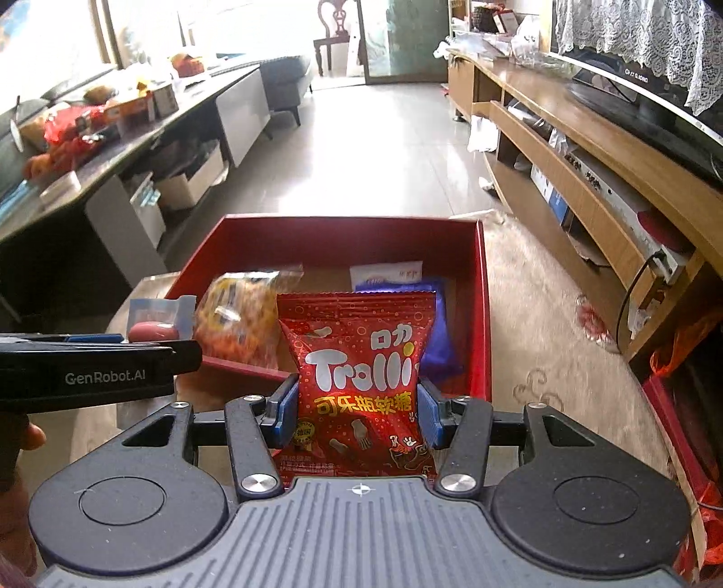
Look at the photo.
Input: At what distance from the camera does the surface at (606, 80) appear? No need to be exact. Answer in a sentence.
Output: Looking through the camera, the surface at (606, 80) is about 59 centimeters away.
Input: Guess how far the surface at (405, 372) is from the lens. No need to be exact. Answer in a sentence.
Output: The surface at (405, 372) is at a depth of 13 centimeters.
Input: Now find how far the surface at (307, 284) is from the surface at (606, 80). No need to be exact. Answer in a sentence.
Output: The vector from the surface at (606, 80) to the surface at (307, 284) has a length of 100 centimeters.
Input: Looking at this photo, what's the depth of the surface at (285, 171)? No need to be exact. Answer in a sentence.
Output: Measured from the camera, the surface at (285, 171) is 116 centimeters away.
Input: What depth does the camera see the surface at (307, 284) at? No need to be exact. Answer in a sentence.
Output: The surface at (307, 284) lies at roughly 35 centimeters from the camera.
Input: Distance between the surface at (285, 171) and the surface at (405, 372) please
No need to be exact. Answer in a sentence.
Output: Measured in 3D, the distance from the surface at (285, 171) to the surface at (405, 372) is 120 centimeters.
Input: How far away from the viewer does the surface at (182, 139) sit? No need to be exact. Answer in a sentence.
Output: The range from the camera to the surface at (182, 139) is 82 centimeters.
